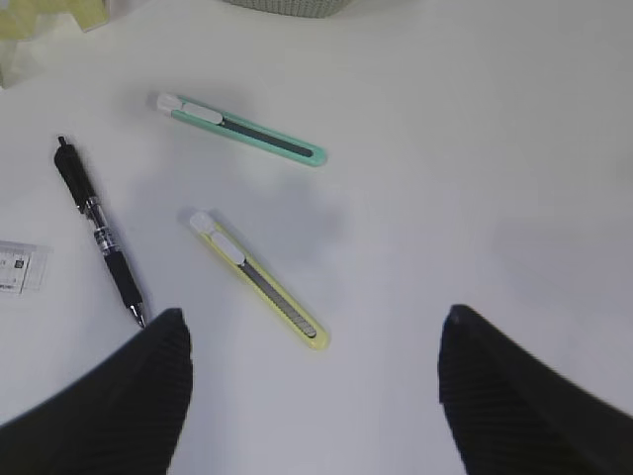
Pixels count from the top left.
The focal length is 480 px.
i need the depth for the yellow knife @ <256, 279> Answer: 33.5 centimetres
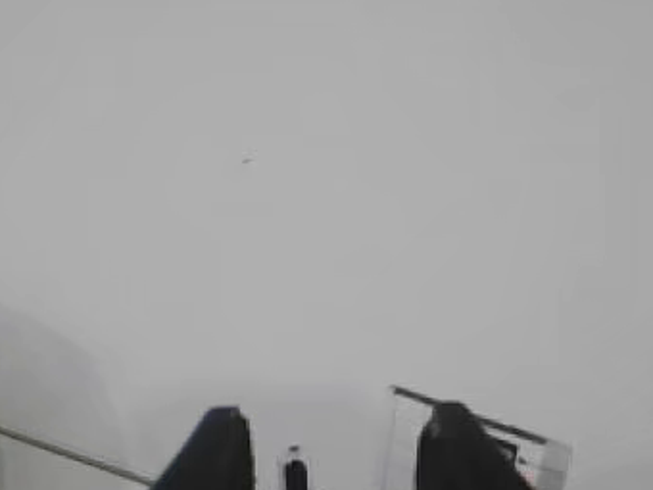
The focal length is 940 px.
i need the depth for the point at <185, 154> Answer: 45.1 centimetres
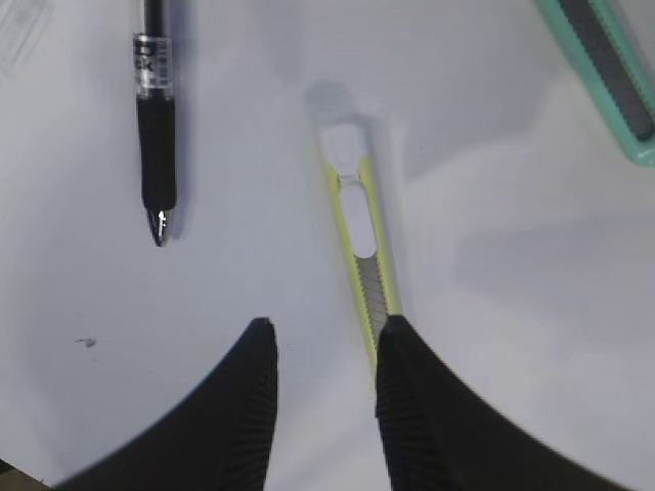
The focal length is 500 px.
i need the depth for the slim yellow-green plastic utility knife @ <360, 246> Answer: 17.2 centimetres
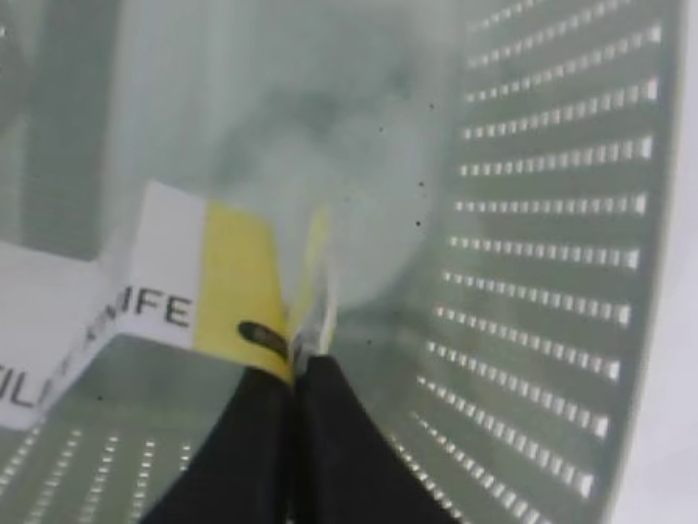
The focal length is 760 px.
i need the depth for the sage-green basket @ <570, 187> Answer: 18.1 centimetres
